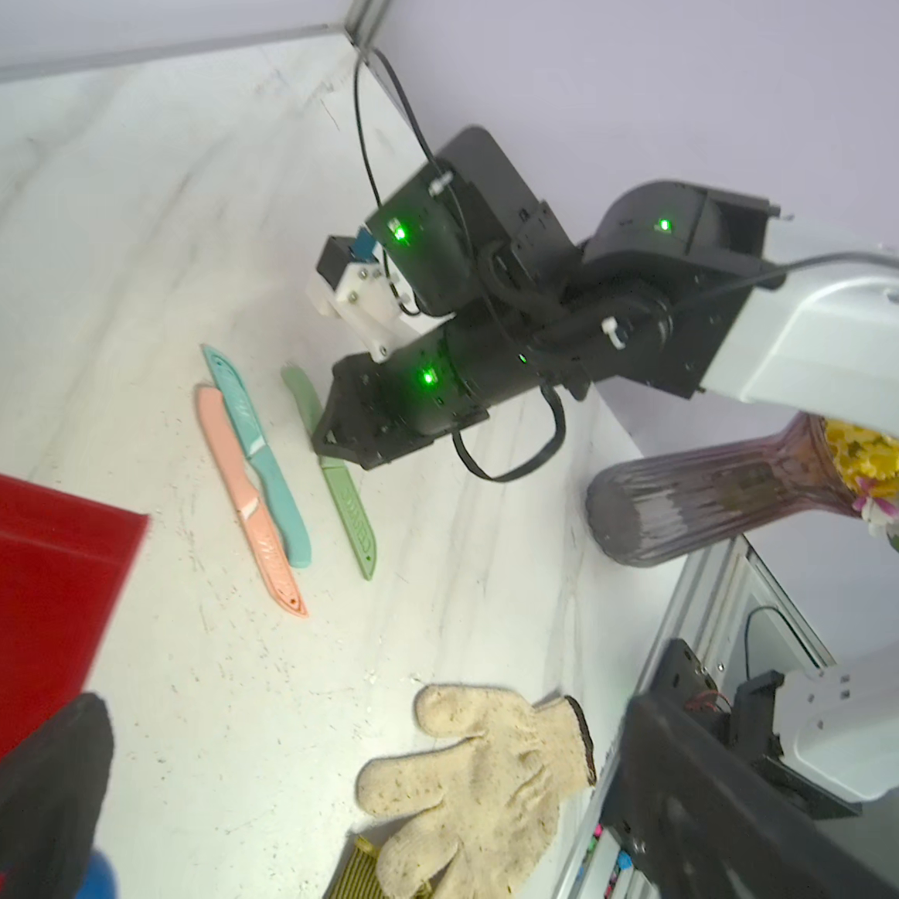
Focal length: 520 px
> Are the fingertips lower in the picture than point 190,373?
Yes.
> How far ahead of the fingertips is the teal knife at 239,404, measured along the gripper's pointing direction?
11.7 inches along the approach axis.
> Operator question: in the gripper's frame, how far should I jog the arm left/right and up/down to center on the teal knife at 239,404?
Move the gripper 4.0 inches to the left and 2.9 inches down.
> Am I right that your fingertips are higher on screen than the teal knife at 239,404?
No.
